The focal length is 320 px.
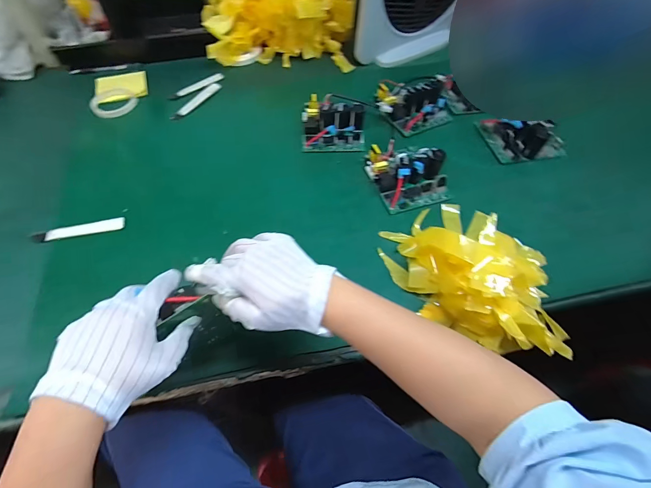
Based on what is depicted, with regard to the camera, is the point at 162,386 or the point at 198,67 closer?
the point at 162,386

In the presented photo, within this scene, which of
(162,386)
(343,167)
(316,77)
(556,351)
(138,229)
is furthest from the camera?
(316,77)

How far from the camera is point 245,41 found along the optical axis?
0.769 metres

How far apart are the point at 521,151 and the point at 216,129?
60.2cm

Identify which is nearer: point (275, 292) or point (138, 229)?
point (275, 292)

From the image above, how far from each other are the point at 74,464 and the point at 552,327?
1.820ft

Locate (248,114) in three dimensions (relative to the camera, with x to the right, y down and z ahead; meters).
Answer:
(-0.162, -0.271, 0.664)

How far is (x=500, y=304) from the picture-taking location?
40.9cm

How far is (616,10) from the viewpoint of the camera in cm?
99.9

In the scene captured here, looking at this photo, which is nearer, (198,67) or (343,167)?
(343,167)

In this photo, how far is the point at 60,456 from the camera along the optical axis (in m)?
0.229

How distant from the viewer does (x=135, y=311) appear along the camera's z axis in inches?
11.28

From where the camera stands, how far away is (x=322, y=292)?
30.4 cm

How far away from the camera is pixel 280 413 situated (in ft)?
1.922

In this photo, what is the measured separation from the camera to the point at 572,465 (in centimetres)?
23.4

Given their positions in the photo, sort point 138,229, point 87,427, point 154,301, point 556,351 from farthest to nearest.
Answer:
point 138,229, point 556,351, point 154,301, point 87,427

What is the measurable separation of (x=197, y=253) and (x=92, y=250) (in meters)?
0.168

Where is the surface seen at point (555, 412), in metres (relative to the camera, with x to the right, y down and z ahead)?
(0.186, 0.136, 0.274)

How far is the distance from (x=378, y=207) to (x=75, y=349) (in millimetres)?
453

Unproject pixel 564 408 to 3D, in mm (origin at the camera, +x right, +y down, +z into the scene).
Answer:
(199, 137, 282)

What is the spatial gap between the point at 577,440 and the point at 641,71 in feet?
3.680

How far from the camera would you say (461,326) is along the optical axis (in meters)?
0.450

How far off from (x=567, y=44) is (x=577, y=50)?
4.6 centimetres
